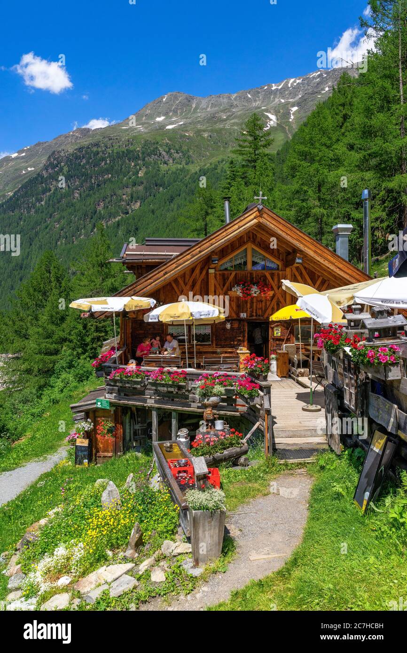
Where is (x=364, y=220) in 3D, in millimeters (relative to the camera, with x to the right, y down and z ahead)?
(7095, -4657, 18578)

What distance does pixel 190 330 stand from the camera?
17.5m

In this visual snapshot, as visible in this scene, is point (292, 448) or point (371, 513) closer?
point (371, 513)

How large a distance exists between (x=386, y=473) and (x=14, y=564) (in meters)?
8.93

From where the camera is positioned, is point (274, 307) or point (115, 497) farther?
point (274, 307)

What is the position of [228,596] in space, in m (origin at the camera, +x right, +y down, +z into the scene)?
(0.37, 3.96, 6.20)

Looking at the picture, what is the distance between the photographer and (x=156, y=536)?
328 inches

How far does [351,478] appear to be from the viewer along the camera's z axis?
28.8ft

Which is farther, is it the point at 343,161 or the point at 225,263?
the point at 343,161

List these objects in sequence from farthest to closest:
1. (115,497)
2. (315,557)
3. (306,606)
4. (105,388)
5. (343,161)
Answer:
(343,161), (105,388), (115,497), (315,557), (306,606)

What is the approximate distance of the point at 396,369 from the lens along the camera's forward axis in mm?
6414

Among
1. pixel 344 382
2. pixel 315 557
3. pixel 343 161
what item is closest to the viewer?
pixel 315 557

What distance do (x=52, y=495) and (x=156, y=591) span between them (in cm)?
932

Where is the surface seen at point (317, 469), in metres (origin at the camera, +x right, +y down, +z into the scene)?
(2.79, 3.47, 10.30)

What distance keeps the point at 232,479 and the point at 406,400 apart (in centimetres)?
521

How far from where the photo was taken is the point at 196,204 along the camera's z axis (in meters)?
41.2

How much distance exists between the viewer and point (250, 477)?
10250mm

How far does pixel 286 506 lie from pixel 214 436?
11.4ft

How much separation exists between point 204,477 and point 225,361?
370 inches

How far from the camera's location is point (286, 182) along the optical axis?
6506 centimetres

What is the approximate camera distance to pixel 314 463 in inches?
421

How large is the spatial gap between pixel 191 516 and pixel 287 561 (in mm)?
1691

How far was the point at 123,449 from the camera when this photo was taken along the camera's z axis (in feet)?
57.7
